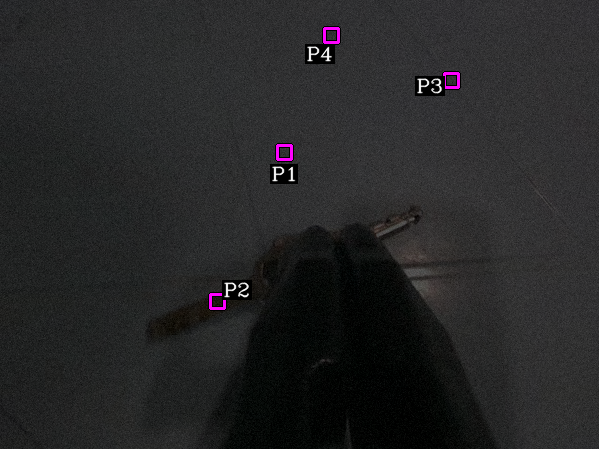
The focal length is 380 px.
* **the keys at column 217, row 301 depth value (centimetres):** 11
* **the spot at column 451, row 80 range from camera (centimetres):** 19
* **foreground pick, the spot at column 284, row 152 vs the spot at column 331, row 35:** spot at column 284, row 152
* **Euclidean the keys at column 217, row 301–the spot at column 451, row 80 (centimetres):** 16
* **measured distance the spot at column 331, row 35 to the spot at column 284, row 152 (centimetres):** 10
